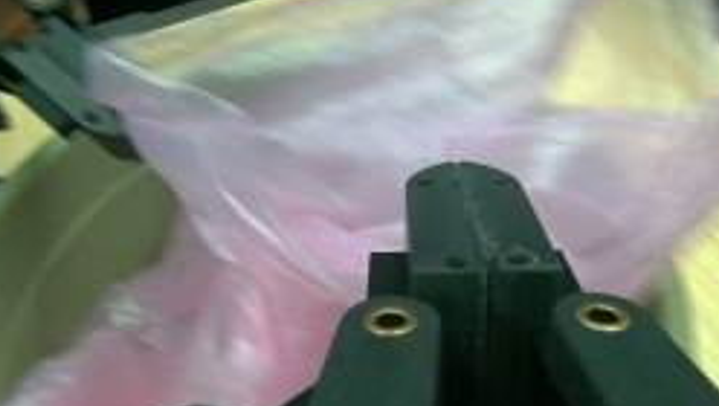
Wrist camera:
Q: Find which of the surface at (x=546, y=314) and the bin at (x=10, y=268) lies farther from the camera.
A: bin at (x=10, y=268)
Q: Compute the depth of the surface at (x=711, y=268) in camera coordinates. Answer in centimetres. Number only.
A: 40.6
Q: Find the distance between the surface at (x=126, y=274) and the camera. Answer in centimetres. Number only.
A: 25.9
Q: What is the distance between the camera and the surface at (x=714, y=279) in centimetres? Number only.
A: 40.0
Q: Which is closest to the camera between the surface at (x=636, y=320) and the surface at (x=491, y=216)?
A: surface at (x=636, y=320)
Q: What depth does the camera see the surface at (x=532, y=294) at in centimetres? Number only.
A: 7.7
